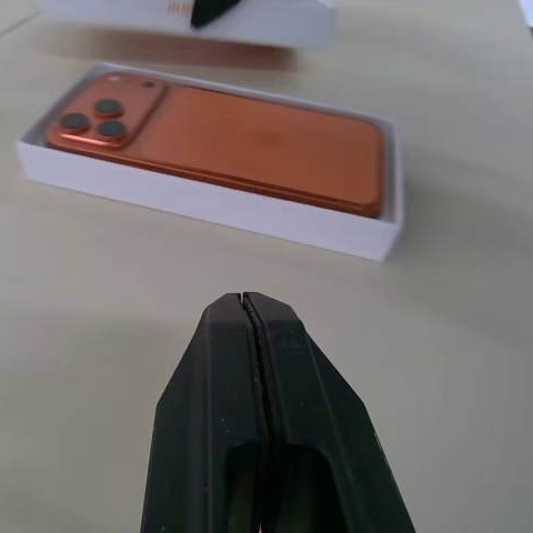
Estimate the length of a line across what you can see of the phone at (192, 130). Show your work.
True span ≈ 15.7 cm
Edge pixels: (69, 105), (383, 171)
Apparent span = sqrt((383 - 69)^2 + (171 - 105)^2) = 321 px
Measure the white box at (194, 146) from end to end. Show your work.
True span ≈ 17.6 cm
Edge pixels: (46, 113), (403, 194)
Apparent span = sqrt((403 - 46)^2 + (194 - 113)^2) = 366 px
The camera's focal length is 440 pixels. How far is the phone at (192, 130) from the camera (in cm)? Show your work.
Distance from the camera = focal length * true span / apparent span = 440 * 15.7 / 321 = 21.5 cm
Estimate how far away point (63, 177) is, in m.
0.208
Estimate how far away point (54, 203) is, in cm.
20.5
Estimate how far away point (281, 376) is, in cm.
6.5
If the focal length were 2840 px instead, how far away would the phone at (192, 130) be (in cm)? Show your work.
Distance from the camera = focal length * true span / apparent span = 2840 * 15.7 / 321 = 138.9 cm
